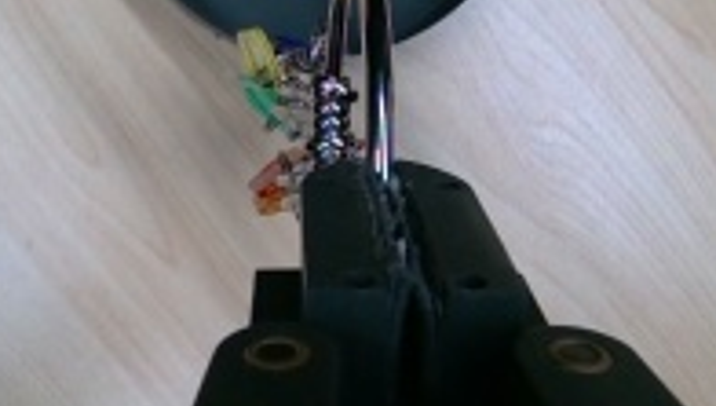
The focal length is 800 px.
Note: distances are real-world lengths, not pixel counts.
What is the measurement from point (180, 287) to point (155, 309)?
1.4 cm

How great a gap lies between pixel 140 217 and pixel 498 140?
5.88 inches

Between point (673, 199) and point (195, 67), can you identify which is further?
point (673, 199)

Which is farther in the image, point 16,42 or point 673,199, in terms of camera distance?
point 673,199

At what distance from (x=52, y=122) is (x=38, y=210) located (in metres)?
0.035

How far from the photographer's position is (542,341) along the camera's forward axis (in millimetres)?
77

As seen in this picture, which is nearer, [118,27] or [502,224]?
[118,27]

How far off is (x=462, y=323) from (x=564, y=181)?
274 mm

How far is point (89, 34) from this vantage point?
0.971 feet

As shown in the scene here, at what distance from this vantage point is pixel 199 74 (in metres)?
0.306

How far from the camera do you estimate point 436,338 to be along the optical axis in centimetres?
8.1

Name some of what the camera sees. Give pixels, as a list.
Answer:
- ring (363, 38)
- charms (279, 107)

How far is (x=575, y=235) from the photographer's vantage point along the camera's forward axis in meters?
0.347

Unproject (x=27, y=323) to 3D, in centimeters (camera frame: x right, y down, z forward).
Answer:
(-13.1, 4.8, 30.6)

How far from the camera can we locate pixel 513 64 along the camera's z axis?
1.086 ft

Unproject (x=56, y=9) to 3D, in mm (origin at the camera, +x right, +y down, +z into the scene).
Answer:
(-114, -73, 293)

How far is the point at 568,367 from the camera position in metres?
0.072

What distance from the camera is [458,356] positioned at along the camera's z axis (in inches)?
3.20
